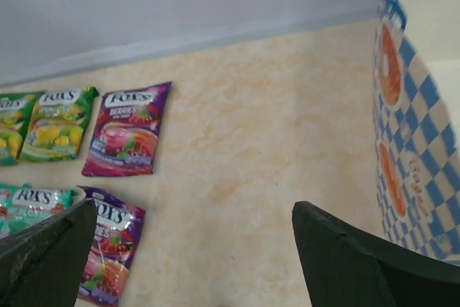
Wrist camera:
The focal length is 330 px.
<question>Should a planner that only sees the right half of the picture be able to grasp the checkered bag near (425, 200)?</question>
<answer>Yes.</answer>
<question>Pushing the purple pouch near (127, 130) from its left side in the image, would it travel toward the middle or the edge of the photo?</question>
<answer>The middle.</answer>
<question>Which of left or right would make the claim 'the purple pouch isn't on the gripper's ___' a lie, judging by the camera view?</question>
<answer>Left.</answer>
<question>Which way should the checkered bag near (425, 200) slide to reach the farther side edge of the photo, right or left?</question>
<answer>Left.</answer>
